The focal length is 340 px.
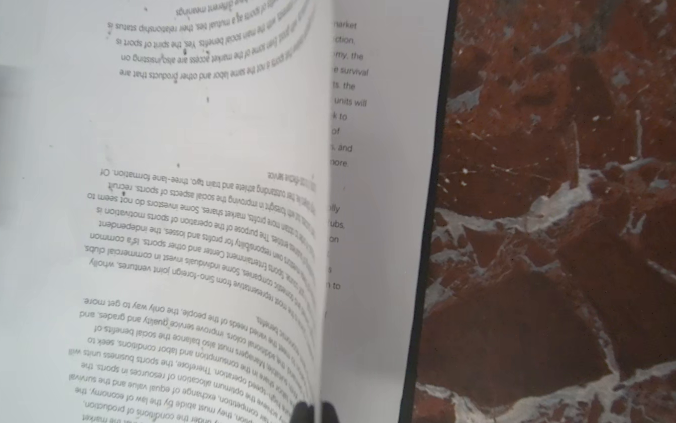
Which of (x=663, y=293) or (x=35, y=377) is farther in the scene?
(x=663, y=293)

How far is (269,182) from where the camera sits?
0.494 feet

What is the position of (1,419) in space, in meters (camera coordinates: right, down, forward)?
(-0.154, 0.088, 0.138)

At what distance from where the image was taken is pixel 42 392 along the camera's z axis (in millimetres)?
141

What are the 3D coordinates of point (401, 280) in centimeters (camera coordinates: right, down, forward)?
(2.7, 2.9, 15.4)

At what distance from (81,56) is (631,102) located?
0.25 m

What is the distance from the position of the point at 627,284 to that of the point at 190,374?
0.20m

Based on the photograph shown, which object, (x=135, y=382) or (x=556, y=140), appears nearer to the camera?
(x=135, y=382)

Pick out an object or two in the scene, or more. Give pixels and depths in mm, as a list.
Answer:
- top sheet (163, 233): 147 mm

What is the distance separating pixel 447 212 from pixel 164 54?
144mm

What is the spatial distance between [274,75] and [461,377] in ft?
0.50

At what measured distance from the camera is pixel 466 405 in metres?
0.15

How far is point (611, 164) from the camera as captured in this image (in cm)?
16.5

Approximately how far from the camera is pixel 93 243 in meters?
0.14

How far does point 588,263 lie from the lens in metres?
0.16

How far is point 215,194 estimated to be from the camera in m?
0.15

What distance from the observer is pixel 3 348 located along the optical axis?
14.0cm
